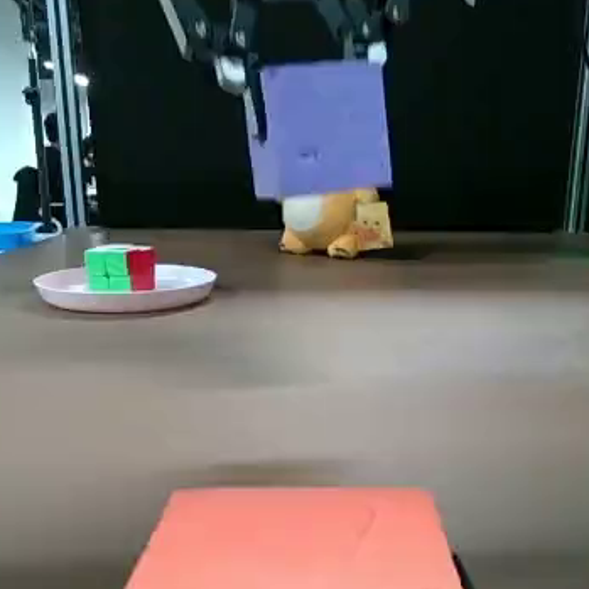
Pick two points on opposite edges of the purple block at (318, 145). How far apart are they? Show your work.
True span ≈ 7.7 cm
Edge pixels: (311, 62), (323, 193)
Apparent span = √((323 − 311)² + (193 − 62)²) = 132 px
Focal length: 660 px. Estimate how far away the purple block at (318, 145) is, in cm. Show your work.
Depth = focal length × true span / apparent span = 660 × 7.7 / 132 = 38.5 cm
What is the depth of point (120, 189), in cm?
146.3
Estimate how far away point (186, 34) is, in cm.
40.0
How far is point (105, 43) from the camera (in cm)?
137.3
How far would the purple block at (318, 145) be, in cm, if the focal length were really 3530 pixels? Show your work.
Depth = focal length × true span / apparent span = 3530 × 7.7 / 132 = 205.9 cm
